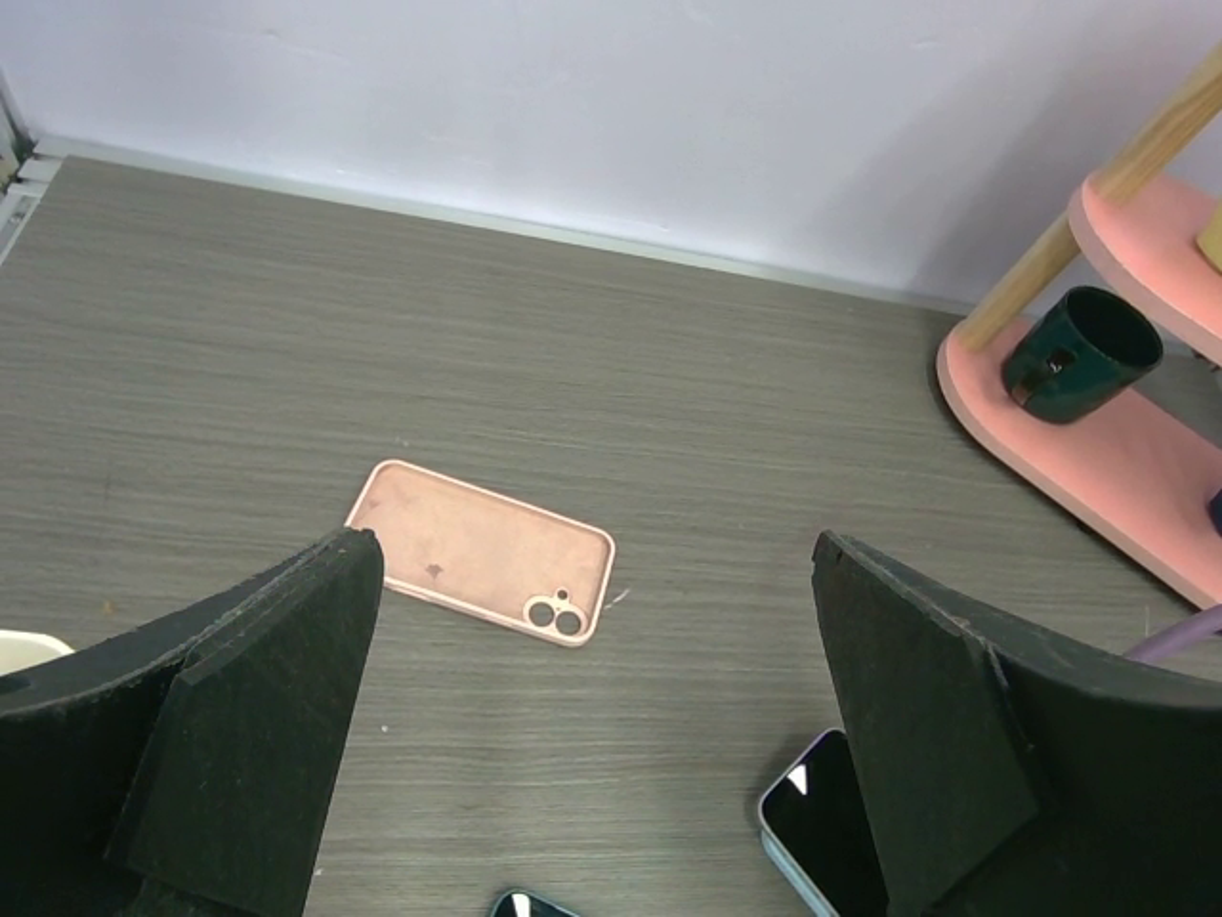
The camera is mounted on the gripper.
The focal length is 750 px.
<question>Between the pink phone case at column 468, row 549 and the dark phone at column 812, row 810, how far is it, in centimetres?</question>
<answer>25.1 centimetres</answer>
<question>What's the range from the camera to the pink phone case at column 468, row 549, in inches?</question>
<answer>18.5 inches</answer>
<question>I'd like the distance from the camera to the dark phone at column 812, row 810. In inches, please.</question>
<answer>16.3 inches</answer>
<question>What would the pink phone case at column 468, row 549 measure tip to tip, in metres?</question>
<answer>0.166 metres</answer>
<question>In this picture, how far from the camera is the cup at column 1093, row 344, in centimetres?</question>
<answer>61.4 centimetres</answer>
